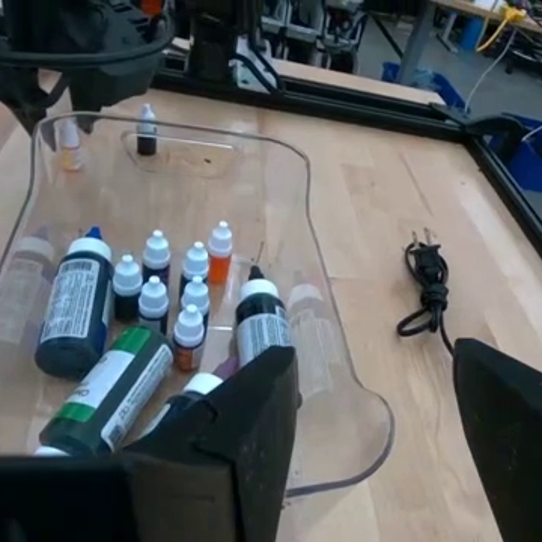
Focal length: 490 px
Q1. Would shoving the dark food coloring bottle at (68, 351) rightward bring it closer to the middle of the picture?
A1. yes

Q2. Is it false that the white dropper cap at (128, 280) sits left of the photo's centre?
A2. no

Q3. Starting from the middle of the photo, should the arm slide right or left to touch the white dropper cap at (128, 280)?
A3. left

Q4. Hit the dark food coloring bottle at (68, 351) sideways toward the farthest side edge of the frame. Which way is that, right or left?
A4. right

